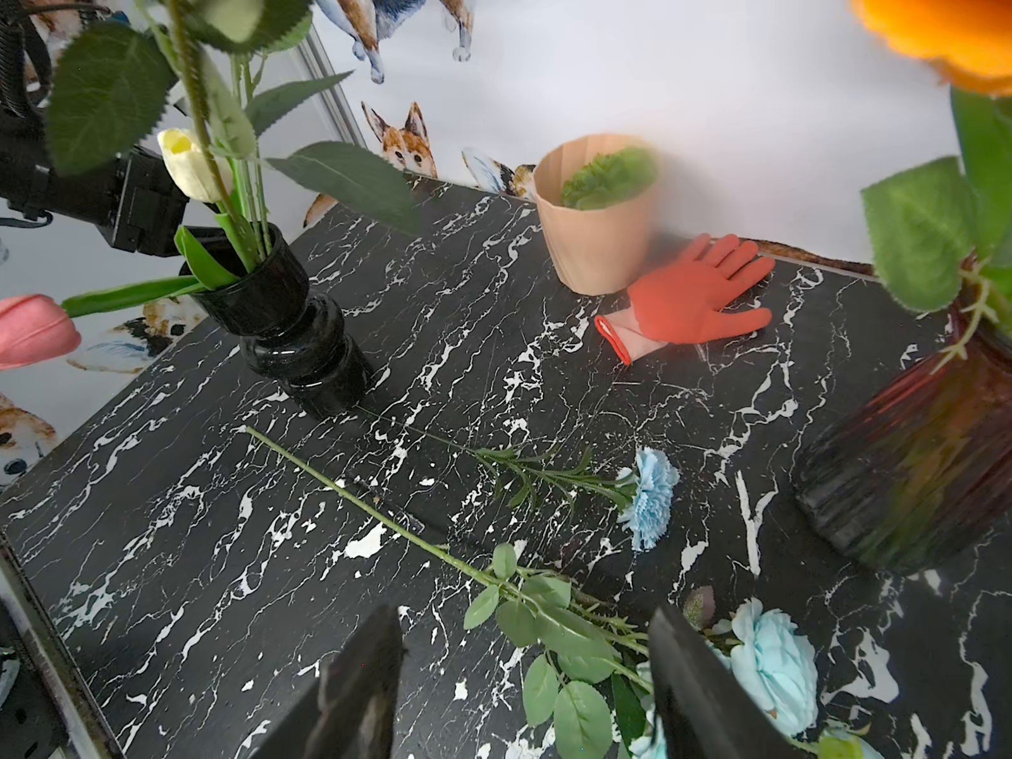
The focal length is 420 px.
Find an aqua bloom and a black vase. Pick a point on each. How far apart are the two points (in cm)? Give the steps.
Aqua bloom: pixel (773, 660), depth ≈ 25.0 cm
Black vase: pixel (288, 322), depth ≈ 39.6 cm
Offset across the image ≈ 42.1 cm
Depth offset = 39.6 - 25.0 = 14.6 cm
Straight-line distance = √(offset across the image² + depth offset²) = √(42.1² + 14.6²) = 44.6 cm
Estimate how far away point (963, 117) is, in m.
0.164
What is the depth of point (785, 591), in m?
0.317
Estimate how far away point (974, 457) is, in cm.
21.3
